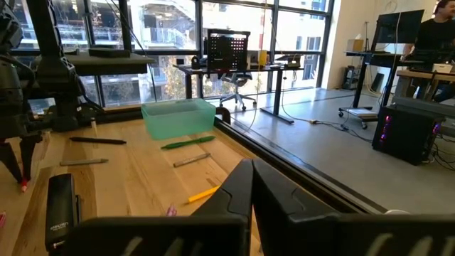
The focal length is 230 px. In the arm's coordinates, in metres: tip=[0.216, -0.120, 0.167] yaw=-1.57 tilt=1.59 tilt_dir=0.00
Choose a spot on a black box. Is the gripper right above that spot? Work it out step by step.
Black box: at (60, 205)
Going straight down, the gripper lands: below the image
Gap right in the image ≈ -0.219 m
Gap up in the image ≈ 0.140 m
Image right, in the arm's axes = (cos(yaw), sin(yaw)) = (cos(-1.57), sin(-1.57)) = (0.001, -1.000)
Image up, in the arm's axes = (-sin(yaw), cos(yaw)) = (1.000, 0.001)
Move = gap right · image right + gap up · image up = -0.219 · (0.001, -1.000) + 0.140 · (1.000, 0.001) = (0.140, 0.219) m
New position = tip + move = (0.216, -0.120) + (0.140, 0.219) = (0.356, 0.099) m
Length of the move = √(0.140² + 0.219²) = 0.260 m
Lined up (within 0.02 m)? 0.260 ≥ 0.02, so no
